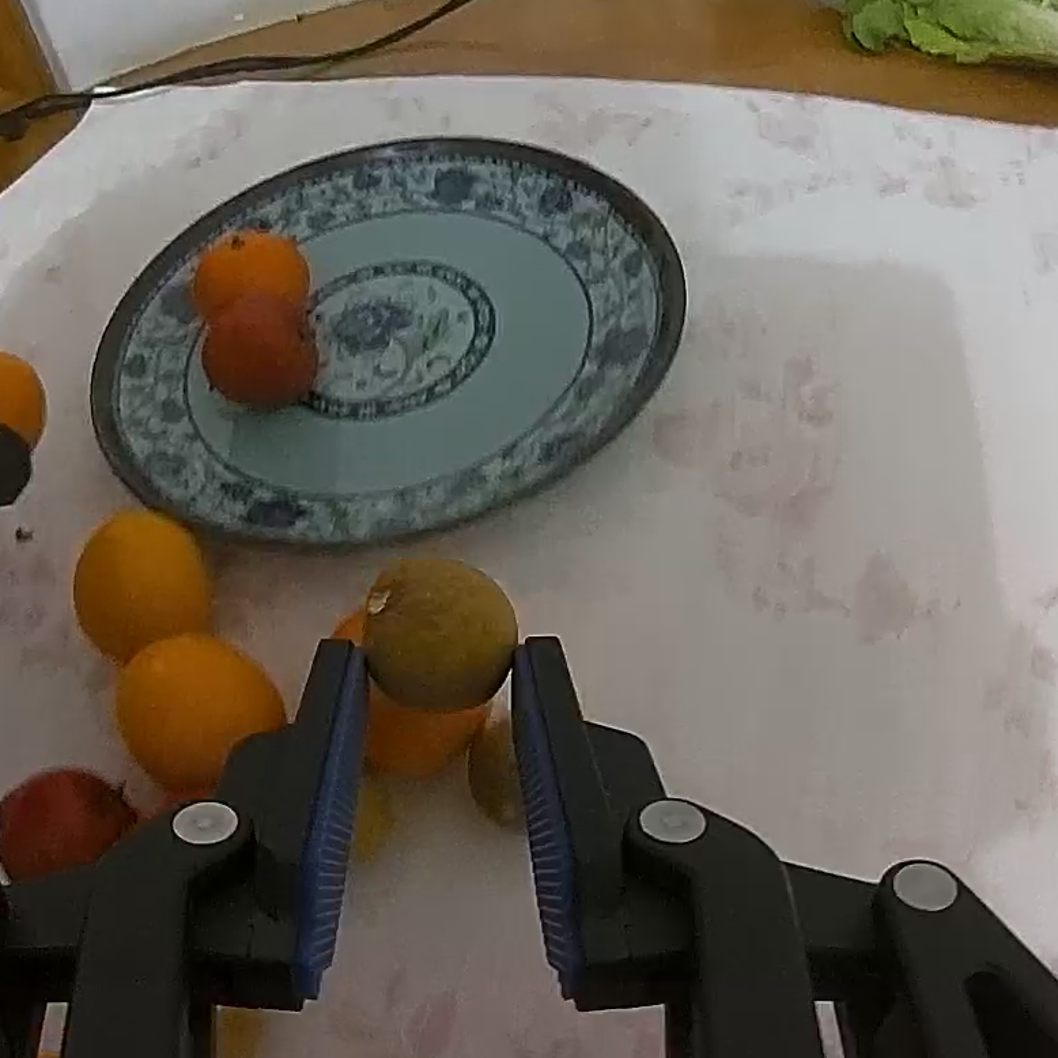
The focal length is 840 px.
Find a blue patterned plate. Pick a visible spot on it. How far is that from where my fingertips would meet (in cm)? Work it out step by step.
Where the fingertips would meet: at (449, 681), depth ≈ 12.9 cm
Blue patterned plate: at (498, 298), depth ≈ 25.2 cm
Forward = object depth - fingertip depth = 25.2 - 12.9 = 12.3 cm
Right of the fingertips ≈ 1.6 cm
Down from the fingertips ≈ -8.3 cm
Straight-line distance = √(forward² + right² + down²) = √(12.3² + 1.6² + (-8.3)²) = 14.9 cm
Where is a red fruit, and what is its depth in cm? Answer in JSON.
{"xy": [60, 820], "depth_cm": 14.1}
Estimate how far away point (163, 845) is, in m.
0.071
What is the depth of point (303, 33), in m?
0.464
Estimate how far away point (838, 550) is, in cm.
18.1
